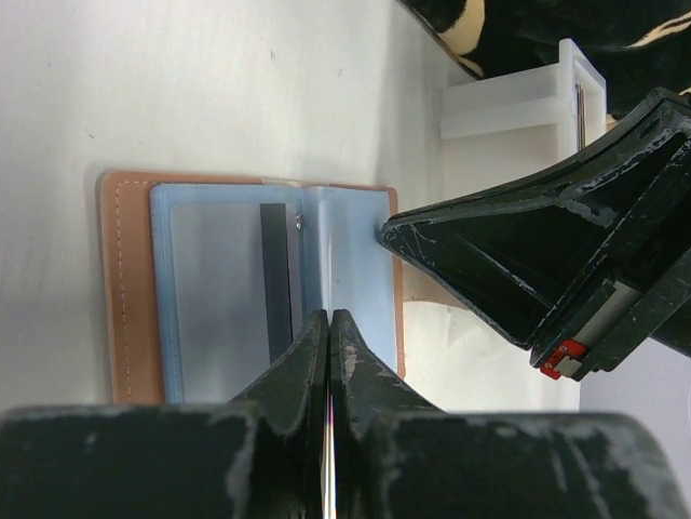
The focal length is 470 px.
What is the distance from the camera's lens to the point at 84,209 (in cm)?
12.3

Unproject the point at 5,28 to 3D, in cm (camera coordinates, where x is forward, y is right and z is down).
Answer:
(10.8, -8.1, -5.5)

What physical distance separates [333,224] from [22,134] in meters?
0.11

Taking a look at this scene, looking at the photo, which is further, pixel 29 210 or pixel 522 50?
pixel 522 50

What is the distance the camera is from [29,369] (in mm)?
113

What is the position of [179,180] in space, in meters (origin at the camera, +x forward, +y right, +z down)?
(0.142, -0.051, -0.024)

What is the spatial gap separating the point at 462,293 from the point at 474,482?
18.1 centimetres

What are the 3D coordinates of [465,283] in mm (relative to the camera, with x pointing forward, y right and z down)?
(207, 53, 11)

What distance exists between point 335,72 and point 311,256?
8.8 centimetres

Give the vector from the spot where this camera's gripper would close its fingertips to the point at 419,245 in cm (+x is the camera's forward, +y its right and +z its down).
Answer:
(5.9, 3.8, -2.5)

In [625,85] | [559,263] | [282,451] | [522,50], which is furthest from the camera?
[625,85]

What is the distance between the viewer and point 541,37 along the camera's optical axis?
346 millimetres

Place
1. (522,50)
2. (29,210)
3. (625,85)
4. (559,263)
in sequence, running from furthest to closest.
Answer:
(625,85)
(522,50)
(559,263)
(29,210)

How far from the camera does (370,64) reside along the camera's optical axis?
233 mm

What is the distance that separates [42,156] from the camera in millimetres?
115

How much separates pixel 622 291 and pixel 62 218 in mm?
171

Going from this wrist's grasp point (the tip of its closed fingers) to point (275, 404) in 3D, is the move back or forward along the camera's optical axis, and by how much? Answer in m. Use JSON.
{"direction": "back", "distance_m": 0.073}

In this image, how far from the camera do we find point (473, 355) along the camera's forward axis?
0.35 meters

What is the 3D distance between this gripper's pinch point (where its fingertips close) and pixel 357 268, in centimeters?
5.5

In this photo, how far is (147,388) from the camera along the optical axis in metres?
0.13

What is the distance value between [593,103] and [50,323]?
12.98 inches

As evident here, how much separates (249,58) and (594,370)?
17.1 centimetres

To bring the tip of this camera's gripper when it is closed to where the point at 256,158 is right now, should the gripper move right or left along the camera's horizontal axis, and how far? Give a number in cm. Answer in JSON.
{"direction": "left", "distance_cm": 2.8}

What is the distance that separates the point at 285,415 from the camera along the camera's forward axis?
0.229 ft

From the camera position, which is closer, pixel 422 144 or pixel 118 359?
pixel 118 359

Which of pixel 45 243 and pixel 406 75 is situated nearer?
pixel 45 243

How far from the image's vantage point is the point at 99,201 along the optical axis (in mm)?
126
